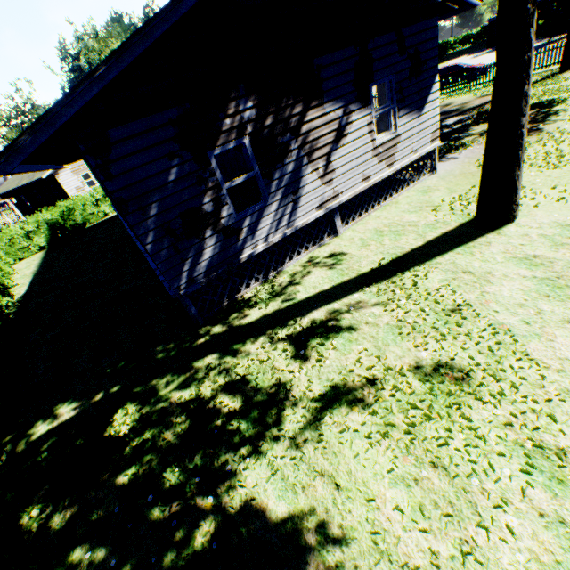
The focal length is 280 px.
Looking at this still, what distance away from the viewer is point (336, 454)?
3873mm

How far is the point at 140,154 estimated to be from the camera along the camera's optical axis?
545 centimetres

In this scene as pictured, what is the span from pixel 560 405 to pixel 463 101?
22121 millimetres

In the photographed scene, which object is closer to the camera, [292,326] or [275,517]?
[275,517]

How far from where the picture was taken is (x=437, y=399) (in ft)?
13.3

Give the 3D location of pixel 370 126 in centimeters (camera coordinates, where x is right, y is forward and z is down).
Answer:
(248, 823, -459)

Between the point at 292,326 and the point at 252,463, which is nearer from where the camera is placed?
the point at 252,463

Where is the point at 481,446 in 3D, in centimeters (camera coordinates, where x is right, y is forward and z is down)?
(238, 345, 196)

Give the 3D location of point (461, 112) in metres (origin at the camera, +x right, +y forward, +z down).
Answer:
(10.37, 16.72, -10.11)

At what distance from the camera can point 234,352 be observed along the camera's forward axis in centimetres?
612

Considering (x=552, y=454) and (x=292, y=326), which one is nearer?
(x=552, y=454)

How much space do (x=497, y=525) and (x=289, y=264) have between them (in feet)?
21.5

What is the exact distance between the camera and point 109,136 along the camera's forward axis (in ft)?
16.8

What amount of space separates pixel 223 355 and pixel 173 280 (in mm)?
2100

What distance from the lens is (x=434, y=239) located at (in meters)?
7.25

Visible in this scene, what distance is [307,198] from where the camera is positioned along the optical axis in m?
7.86

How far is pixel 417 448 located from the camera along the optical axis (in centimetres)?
364

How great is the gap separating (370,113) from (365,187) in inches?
78.0

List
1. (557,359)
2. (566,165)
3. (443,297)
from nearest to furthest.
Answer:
1. (557,359)
2. (443,297)
3. (566,165)

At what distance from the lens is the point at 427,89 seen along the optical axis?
897 cm

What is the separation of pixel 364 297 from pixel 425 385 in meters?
2.38

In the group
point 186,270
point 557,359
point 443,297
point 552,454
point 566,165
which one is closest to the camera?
point 552,454

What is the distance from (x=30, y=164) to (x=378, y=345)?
8.26 metres
